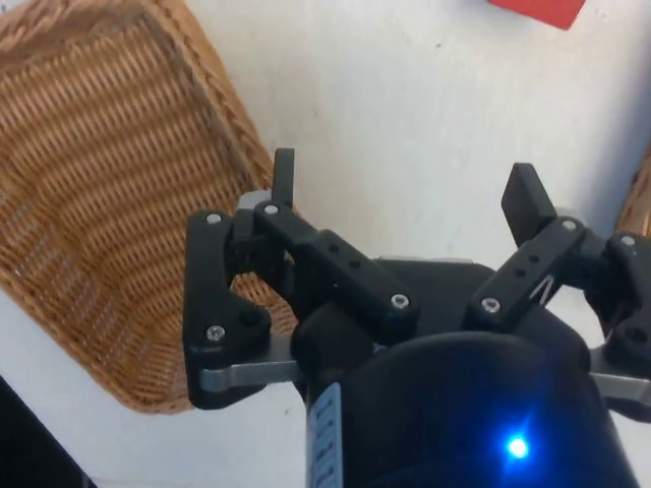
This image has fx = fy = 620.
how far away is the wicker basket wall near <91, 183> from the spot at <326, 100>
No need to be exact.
Approx. 7 inches
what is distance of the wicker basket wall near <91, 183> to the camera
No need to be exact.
Approx. 17 inches
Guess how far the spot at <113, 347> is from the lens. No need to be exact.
Approx. 19 inches
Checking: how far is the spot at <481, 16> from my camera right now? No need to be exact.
Approx. 15 inches
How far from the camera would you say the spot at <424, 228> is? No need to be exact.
Approx. 18 inches
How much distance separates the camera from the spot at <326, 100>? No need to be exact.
Approx. 16 inches
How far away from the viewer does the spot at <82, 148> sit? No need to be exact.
Approx. 16 inches
